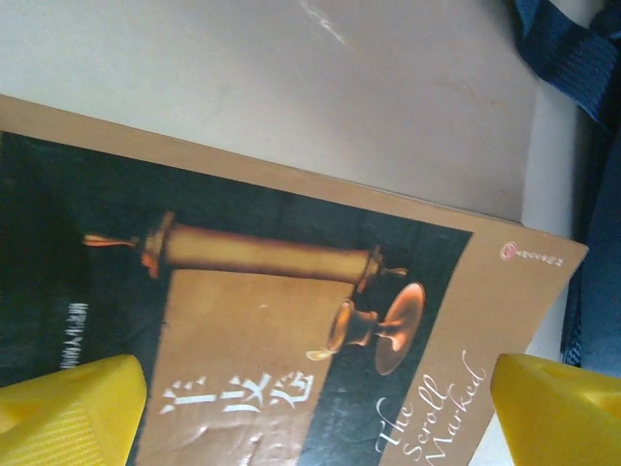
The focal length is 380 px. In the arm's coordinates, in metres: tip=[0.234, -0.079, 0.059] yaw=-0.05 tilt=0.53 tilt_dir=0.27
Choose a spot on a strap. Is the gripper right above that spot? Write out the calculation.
Strap: pixel (574, 57)
Spot straight below the gripper: (271, 322)
Error right in the picture ≈ 0.146 m
Error up in the picture ≈ 0.083 m
Picture right, in the arm's axes = (cos(yaw), sin(yaw)) = (cos(-0.05), sin(-0.05)) = (0.999, -0.050)
Picture up, in the arm's axes = (-sin(yaw), cos(yaw)) = (0.050, 0.999)
Move = error right × picture right + error up × picture up = 0.146 × (0.999, -0.050) + 0.083 × (0.050, 0.999) = (0.150, 0.076) m
Goal = tip + move = (0.234, -0.079) + (0.150, 0.076) = (0.384, -0.003) m
Distance to move = √(0.150² + 0.076²) = 0.168 m
Lined up (within 0.02 m)? 0.168 ≥ 0.02, so no
